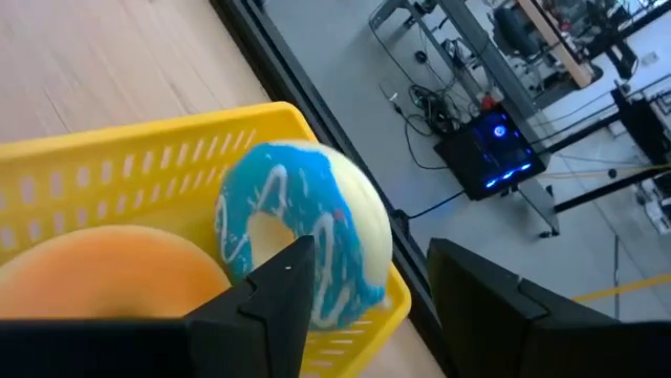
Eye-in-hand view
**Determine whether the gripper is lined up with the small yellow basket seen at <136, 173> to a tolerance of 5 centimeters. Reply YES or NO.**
NO

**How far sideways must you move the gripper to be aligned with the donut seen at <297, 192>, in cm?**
left by 2.5

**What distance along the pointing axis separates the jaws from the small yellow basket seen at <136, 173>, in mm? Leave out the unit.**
25

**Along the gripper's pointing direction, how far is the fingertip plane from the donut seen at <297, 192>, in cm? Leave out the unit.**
2.1

